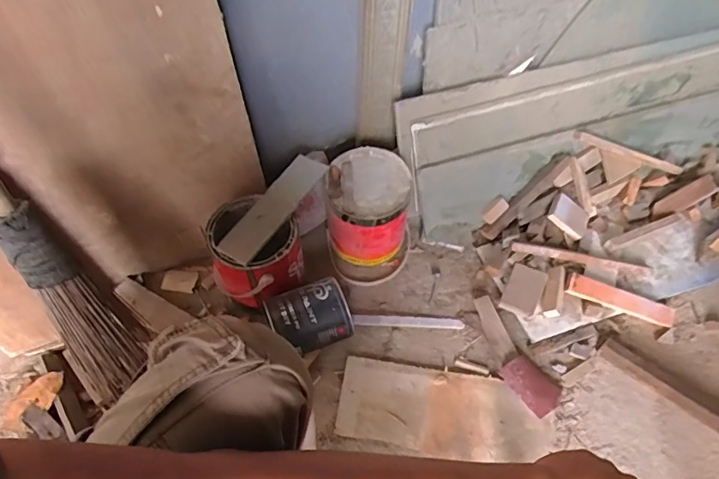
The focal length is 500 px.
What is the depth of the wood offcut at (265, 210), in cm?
82.5
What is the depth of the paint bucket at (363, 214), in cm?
92.0
